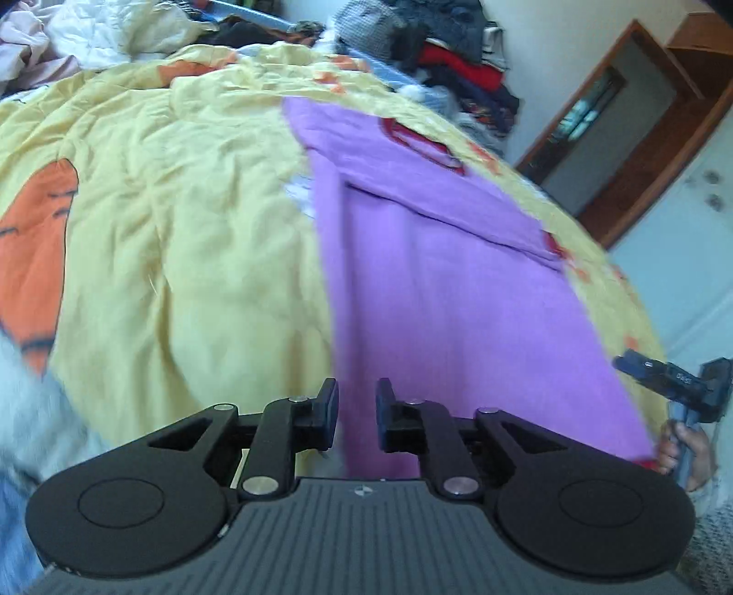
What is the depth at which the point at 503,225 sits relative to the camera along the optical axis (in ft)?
1.53

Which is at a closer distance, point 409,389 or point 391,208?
point 409,389

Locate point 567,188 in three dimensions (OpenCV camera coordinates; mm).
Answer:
(2543, -1492, 3508)

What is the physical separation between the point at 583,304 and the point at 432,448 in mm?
543

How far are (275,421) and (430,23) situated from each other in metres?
2.24

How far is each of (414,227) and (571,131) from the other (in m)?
4.37

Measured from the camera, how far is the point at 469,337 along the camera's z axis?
0.902 feet

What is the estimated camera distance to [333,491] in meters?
0.06

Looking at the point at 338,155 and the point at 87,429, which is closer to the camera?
the point at 87,429

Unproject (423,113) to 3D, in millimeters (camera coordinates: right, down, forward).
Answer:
(147, -465, 715)

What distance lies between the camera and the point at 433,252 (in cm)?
32.6

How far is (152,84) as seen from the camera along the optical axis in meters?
0.29

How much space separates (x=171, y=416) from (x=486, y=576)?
15.5 cm

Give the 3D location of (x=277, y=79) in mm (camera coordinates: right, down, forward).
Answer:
(-126, -343, 419)

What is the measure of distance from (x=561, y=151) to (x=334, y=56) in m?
3.91

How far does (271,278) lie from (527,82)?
2.63m

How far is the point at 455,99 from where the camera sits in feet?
5.96

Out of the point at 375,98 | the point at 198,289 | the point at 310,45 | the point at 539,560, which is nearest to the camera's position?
the point at 539,560

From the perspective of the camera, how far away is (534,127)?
6.893 ft

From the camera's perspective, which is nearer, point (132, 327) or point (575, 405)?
point (132, 327)

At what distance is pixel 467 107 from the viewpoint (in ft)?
6.04

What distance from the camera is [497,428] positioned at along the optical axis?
83 millimetres

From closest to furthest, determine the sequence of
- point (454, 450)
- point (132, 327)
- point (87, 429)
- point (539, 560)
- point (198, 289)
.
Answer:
point (539, 560)
point (454, 450)
point (87, 429)
point (132, 327)
point (198, 289)
